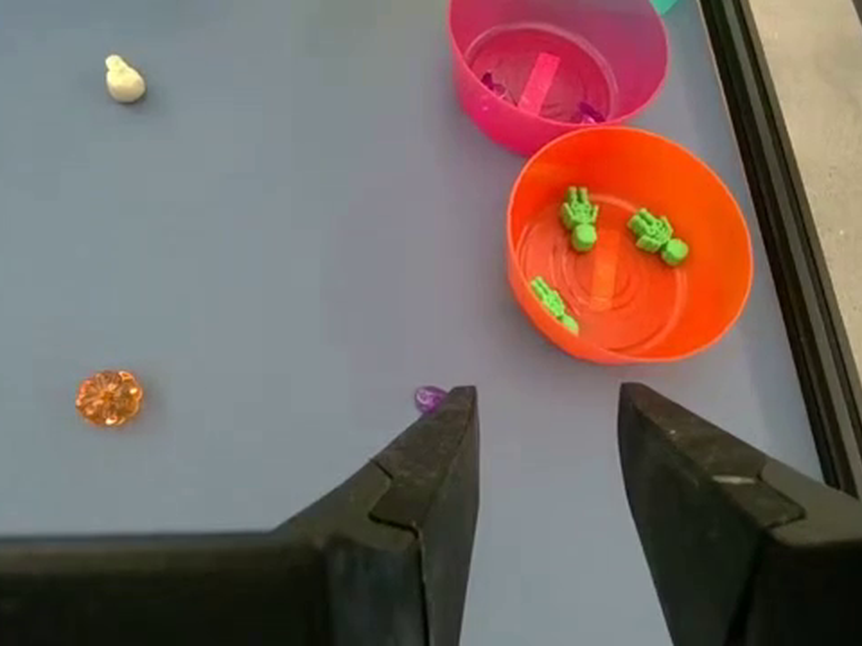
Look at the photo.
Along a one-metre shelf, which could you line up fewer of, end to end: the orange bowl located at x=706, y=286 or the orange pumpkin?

the orange bowl

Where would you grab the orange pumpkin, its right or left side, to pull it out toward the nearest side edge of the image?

left

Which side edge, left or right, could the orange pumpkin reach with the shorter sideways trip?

left

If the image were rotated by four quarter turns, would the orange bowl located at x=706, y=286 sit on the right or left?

right

